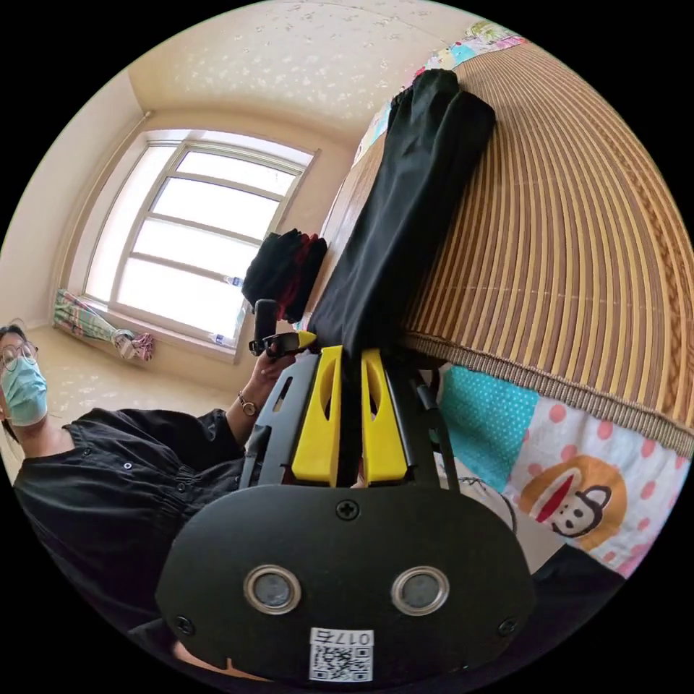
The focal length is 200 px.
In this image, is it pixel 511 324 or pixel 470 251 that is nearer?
pixel 511 324

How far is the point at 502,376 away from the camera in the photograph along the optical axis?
88 mm

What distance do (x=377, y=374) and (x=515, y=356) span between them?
0.074 meters

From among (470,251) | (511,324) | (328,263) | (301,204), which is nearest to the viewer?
(511,324)

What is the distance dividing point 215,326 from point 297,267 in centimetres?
119.5

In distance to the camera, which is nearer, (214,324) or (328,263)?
(328,263)

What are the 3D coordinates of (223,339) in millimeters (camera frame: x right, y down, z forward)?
(-988, -120, 1432)

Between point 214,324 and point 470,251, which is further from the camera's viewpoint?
point 214,324

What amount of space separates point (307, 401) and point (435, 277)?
135 millimetres

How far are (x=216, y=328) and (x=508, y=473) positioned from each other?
1820 mm

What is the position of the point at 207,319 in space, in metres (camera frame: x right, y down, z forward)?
(-1.153, -0.283, 1.409)

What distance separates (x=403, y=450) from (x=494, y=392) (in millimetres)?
66

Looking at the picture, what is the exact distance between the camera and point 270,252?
2.048 feet

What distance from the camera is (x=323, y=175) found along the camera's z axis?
1.261m

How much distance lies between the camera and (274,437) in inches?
2.70

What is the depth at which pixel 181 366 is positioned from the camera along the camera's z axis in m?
1.300

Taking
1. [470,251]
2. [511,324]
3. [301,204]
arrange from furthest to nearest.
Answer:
[301,204] → [470,251] → [511,324]

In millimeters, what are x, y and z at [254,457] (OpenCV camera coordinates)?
(-34, 37, 63)

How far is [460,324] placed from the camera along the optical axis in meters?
0.118

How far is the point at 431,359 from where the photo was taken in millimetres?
135

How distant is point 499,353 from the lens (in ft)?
0.299

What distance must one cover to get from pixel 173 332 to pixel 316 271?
4.788 ft

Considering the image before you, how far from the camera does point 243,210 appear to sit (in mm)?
1307
